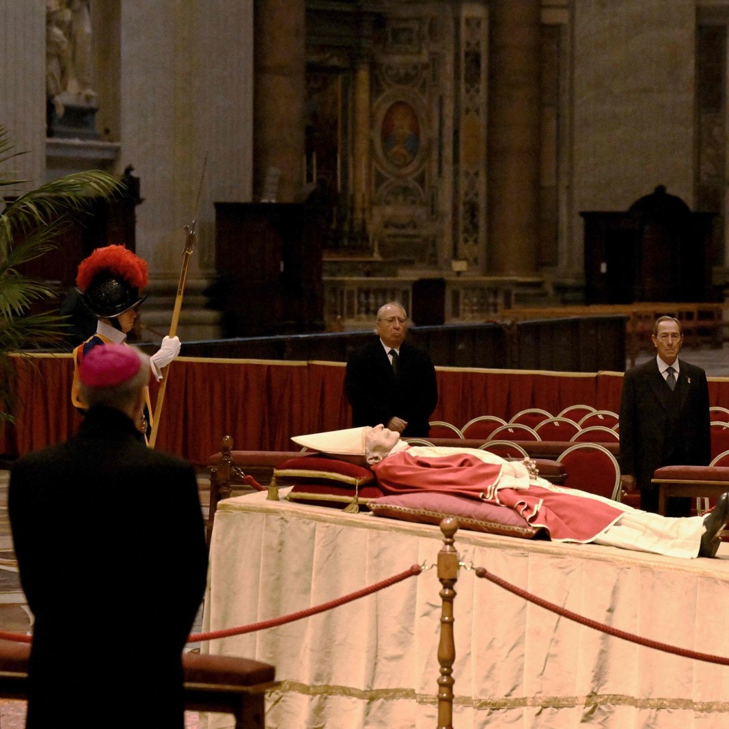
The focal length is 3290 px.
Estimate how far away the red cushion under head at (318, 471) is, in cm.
1242.2
